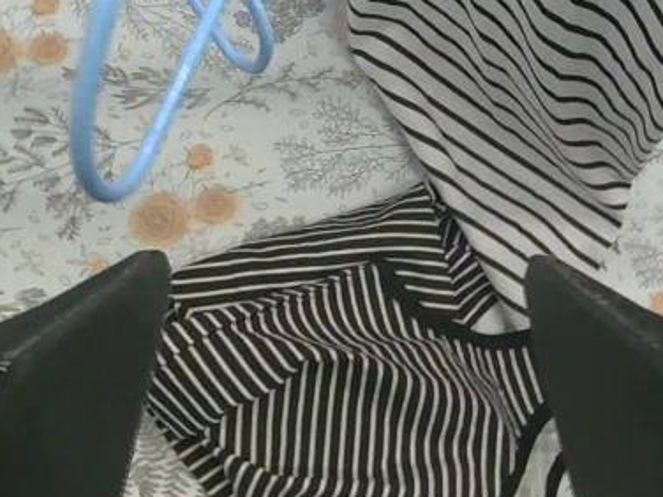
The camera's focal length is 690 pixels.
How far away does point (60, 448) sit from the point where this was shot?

4.0 inches

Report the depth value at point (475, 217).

19.7 inches

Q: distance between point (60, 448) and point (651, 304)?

20.6 inches

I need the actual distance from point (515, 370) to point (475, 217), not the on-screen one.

4.4 inches

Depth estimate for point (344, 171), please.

20.7 inches

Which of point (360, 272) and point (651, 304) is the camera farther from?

point (651, 304)

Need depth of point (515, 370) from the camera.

19.4 inches

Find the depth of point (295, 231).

19.2 inches

